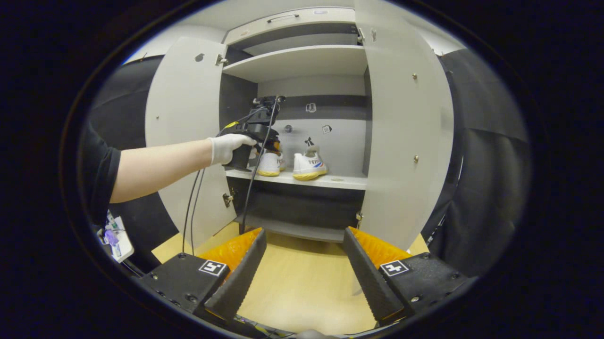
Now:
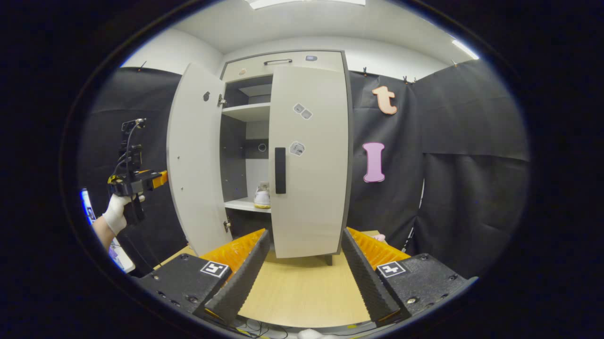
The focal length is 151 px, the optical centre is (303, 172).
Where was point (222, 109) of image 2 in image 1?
[223, 68]
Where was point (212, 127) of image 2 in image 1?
[210, 87]
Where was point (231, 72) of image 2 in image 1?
[232, 36]
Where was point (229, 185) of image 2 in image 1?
hidden
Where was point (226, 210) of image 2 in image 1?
[228, 179]
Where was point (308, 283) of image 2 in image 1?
[319, 277]
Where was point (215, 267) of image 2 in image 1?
on the gripper
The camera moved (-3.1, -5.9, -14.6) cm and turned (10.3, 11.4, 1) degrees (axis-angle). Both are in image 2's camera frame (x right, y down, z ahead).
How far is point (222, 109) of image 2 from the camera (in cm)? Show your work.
In image 1: (223, 68)
Lens distortion: too large to triangulate
Depth: about 51.3 cm
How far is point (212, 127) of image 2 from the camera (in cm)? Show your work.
In image 1: (210, 87)
Lens distortion: too large to triangulate
Depth: about 47.3 cm
